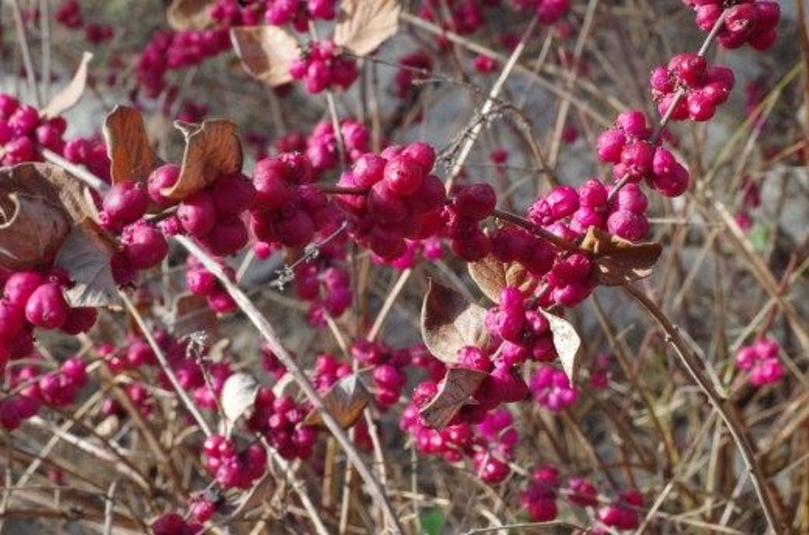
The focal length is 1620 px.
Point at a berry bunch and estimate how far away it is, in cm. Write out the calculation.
Location: (394, 198)
Endpoints: (371, 249), (419, 143)
Span in the image = √((419 - 371)² + (249 - 143)²) = 116 px
Real span ≈ 1.9 cm
Distance = focal length × real span / span in the image = 1620 × 1.9 / 116 = 26.5 cm
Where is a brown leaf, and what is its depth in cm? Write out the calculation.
Location: (89, 266)
Endpoints: (81, 223), (95, 305)
Span in the image = √((95 - 81)² + (305 - 223)²) = 83 px
Real span ≈ 1.3 cm
Distance = focal length × real span / span in the image = 1620 × 1.3 / 83 = 25.4 cm
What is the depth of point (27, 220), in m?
0.25
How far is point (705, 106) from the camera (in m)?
0.30
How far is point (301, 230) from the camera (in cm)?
26.1
